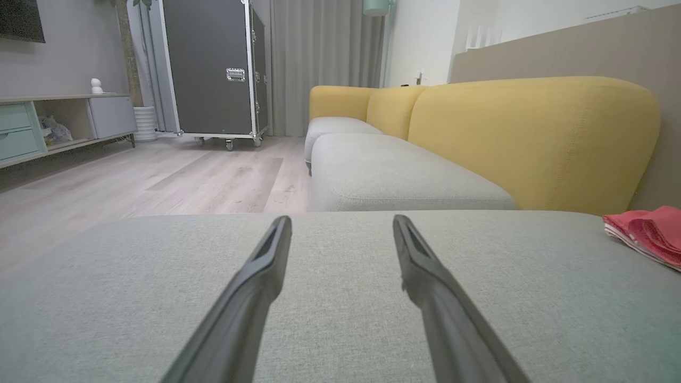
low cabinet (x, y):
x=58, y=125
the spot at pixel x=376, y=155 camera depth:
95.0 centimetres.
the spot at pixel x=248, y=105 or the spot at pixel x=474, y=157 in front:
The spot at pixel x=474, y=157.
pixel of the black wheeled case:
x=213, y=68
